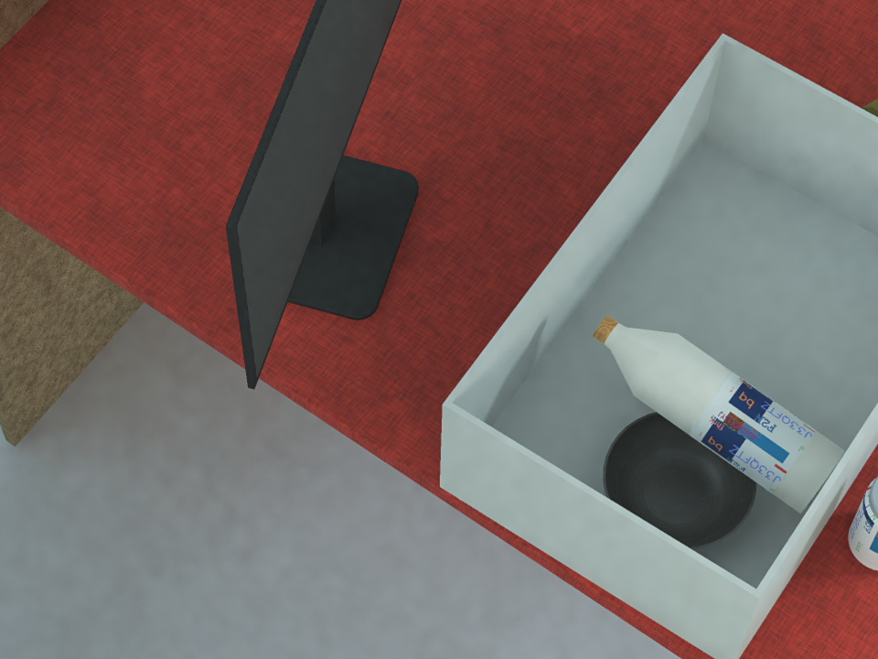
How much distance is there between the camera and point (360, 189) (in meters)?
2.829

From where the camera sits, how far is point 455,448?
253.0cm

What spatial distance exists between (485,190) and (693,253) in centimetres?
27.4

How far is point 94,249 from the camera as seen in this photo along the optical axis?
279.4 cm

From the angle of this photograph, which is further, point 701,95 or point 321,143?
point 701,95

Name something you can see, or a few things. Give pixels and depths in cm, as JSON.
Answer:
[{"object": "bowl", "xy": [676, 482], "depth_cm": 264.7}, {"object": "monitor", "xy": [306, 193], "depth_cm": 255.8}]

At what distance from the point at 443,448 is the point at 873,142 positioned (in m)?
0.634

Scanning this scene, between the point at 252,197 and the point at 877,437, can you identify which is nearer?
the point at 252,197

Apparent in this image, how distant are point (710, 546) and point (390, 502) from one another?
1085 mm

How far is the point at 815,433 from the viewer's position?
2552 mm

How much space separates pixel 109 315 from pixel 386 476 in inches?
20.83

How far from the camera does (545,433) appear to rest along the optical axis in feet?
8.792

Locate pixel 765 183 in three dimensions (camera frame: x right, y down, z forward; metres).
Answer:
(0.414, -0.185, 2.849)

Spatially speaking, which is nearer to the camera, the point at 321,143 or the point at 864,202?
the point at 321,143

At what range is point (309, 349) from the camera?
273.2cm

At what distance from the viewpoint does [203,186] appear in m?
2.840

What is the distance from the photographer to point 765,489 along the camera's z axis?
2.570m

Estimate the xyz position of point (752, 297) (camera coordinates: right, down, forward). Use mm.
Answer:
(386, -39, 2771)
